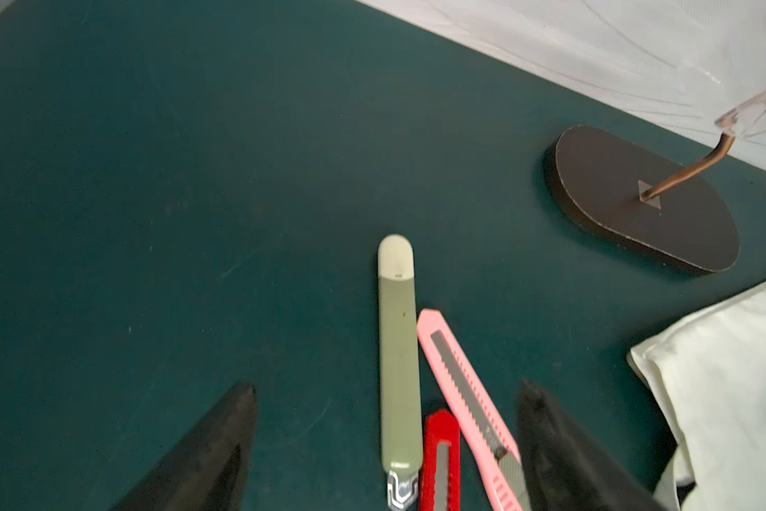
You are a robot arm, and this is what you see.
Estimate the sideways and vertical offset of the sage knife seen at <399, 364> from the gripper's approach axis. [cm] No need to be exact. right: 1 and down: 11
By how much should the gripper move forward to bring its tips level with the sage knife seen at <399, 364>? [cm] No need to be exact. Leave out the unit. 11
